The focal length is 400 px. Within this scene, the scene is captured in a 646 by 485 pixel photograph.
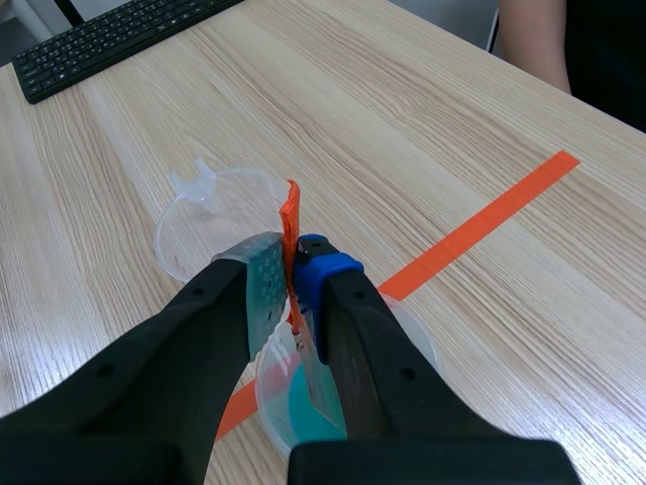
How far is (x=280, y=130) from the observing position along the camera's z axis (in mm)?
434

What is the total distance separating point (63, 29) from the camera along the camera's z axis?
907mm

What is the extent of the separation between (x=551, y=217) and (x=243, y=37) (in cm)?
45.7

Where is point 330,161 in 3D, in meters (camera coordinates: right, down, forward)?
(0.002, -0.080, 0.398)

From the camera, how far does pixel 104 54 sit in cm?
55.6

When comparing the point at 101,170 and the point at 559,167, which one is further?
the point at 101,170

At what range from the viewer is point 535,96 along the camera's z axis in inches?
15.65

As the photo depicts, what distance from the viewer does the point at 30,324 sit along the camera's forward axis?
13.99 inches

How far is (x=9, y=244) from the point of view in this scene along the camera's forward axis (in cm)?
41.3

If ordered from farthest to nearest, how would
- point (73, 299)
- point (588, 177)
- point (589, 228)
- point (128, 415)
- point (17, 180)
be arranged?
point (17, 180) → point (73, 299) → point (588, 177) → point (589, 228) → point (128, 415)

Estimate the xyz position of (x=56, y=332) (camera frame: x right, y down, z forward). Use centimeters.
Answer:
(-24.3, 8.2, 34.6)

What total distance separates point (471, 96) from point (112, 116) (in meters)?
0.44

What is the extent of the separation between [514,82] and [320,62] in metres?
0.23

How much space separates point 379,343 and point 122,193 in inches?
16.78

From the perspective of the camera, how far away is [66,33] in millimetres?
594

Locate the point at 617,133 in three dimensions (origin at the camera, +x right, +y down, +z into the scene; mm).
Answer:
(264, -98, 356)

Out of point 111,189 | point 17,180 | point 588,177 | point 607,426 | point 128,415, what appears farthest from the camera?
point 17,180

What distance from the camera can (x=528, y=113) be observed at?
387 mm

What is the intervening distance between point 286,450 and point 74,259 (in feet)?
0.93

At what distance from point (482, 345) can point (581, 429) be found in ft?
0.25

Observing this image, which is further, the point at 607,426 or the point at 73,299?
the point at 73,299

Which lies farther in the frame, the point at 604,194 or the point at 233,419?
the point at 604,194

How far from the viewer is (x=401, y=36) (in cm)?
48.7
